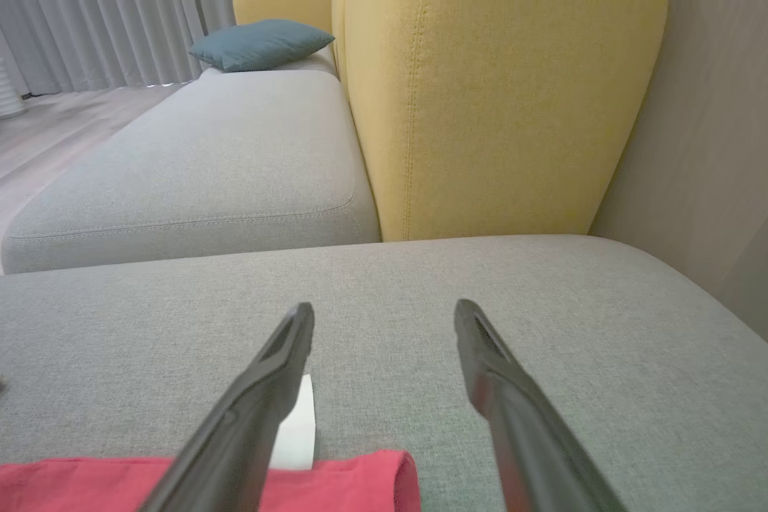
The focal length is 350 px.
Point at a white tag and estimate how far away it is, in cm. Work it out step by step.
Location: (297, 427)
Endpoints: (289, 469), (312, 383)
Apparent size = √((312 - 289)² + (469 - 383)²) = 89 px
Real size ≈ 4.9 cm
Distance = focal length × real size / apparent size = 350 × 4.9 / 89 = 19.3 cm
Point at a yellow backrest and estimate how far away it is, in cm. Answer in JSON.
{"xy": [492, 107], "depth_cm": 37.6}
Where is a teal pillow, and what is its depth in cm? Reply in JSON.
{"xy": [258, 43], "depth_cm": 131.9}
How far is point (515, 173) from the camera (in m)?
0.43
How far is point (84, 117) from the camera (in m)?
2.25
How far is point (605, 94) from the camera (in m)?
0.38
